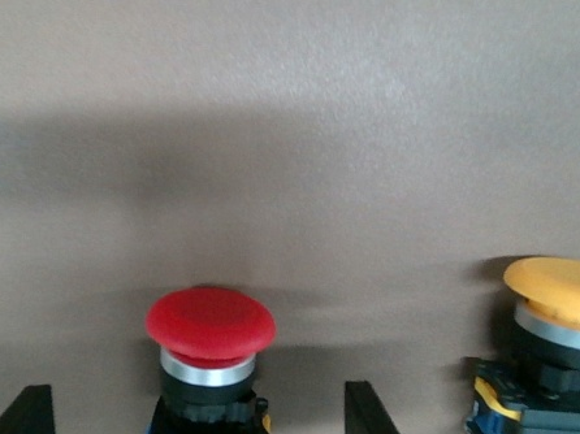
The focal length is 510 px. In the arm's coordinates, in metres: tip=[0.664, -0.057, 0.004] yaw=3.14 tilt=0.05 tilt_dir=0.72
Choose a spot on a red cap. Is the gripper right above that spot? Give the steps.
Red cap: at (212, 328)
Going straight down, the gripper lands at: (198, 392)
Gap right in the image ≈ 0.006 m
Gap up in the image ≈ 0.028 m
Image right, in the arm's axes = (cos(yaw), sin(yaw)) = (cos(3.14), sin(3.14)) = (-1.000, 0.002)
Image up, in the arm's axes = (-sin(yaw), cos(yaw)) = (-0.002, -1.000)
Move = gap right × image right + gap up × image up = 0.006 × (-1.000, 0.002) + 0.028 × (-0.002, -1.000) = (-0.006, -0.028) m
Goal = tip + move = (0.664, -0.057) + (-0.006, -0.028) = (0.658, -0.085) m
Length of the move = √((-0.006)² + (-0.028)²) = 0.029 m
Lined up (within 0.02 m)? 0.029 ≥ 0.02, so no
